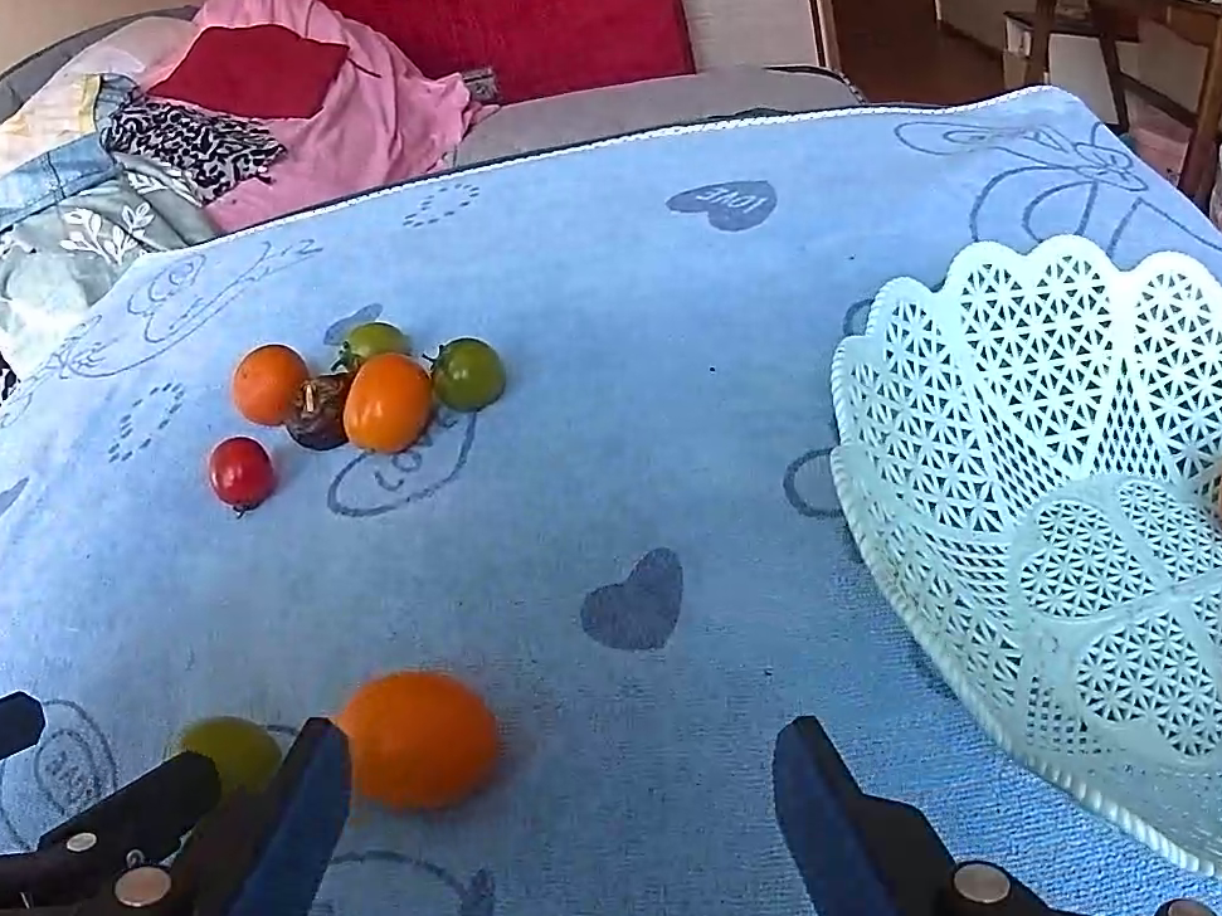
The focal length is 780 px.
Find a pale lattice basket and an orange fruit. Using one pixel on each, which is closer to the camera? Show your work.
Pale lattice basket: at (1042, 417), depth ~ 21.2 cm
Orange fruit: at (420, 730), depth ~ 18.8 cm
Depths: 18.8 < 21.2
Answer: orange fruit
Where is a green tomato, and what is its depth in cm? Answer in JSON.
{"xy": [470, 378], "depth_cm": 31.0}
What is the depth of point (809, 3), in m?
2.642
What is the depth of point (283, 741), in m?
0.230
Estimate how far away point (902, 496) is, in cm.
18.4
